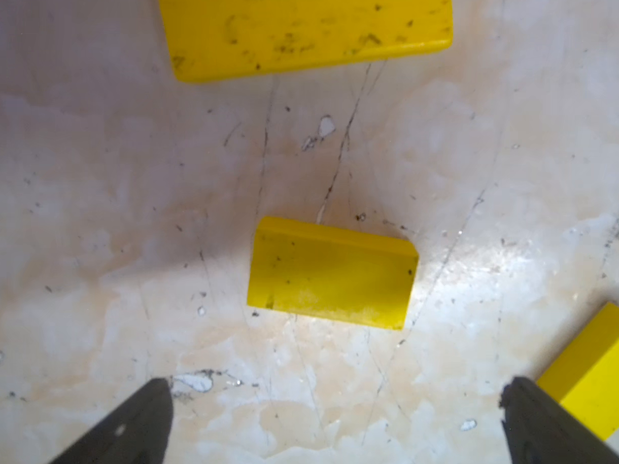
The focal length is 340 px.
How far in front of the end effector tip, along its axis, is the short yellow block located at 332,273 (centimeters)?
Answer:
3.9 cm
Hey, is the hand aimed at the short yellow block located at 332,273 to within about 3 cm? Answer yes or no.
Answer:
yes
